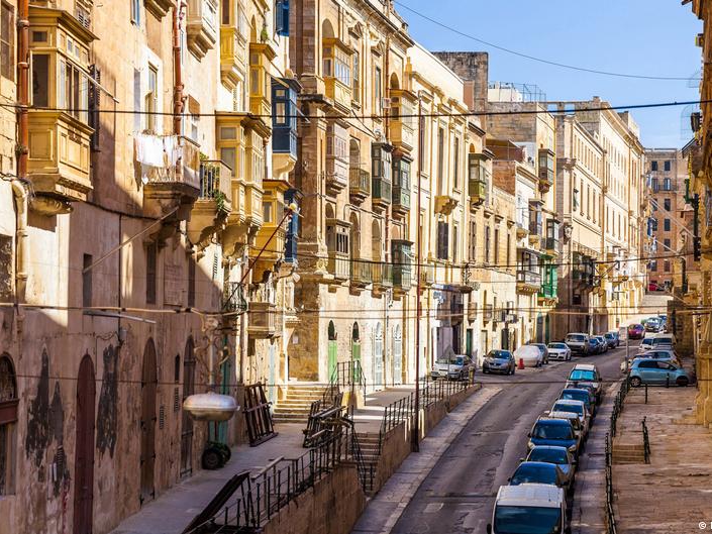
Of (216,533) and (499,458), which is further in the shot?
(499,458)

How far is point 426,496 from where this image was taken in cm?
3879

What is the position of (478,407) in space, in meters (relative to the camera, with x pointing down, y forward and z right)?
(5.85, 57.59, 5.09)

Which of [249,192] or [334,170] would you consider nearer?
[249,192]

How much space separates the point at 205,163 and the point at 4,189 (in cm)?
1242

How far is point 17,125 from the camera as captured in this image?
21.4m

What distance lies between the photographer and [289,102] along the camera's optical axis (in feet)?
146

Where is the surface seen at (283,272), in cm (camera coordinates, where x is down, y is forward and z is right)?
(17, 4723, -248)

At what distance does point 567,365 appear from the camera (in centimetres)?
7940

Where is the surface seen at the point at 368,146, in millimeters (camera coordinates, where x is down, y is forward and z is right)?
(-5146, 59249, 519)

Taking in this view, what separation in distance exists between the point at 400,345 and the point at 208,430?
2836 centimetres

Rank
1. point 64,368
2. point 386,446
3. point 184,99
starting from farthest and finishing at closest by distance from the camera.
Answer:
point 386,446
point 184,99
point 64,368

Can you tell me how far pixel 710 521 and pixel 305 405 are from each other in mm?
19294

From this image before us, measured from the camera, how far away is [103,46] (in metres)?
26.9

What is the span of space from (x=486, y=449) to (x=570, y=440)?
467 cm

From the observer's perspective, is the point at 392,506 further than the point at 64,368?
Yes

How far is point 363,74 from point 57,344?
1406 inches

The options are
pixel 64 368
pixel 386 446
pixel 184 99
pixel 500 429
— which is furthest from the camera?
pixel 500 429

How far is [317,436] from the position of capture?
3492cm

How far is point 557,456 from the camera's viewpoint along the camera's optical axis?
3858cm

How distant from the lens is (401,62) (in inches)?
2538

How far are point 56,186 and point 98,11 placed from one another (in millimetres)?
5918

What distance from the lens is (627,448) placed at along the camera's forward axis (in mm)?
42635
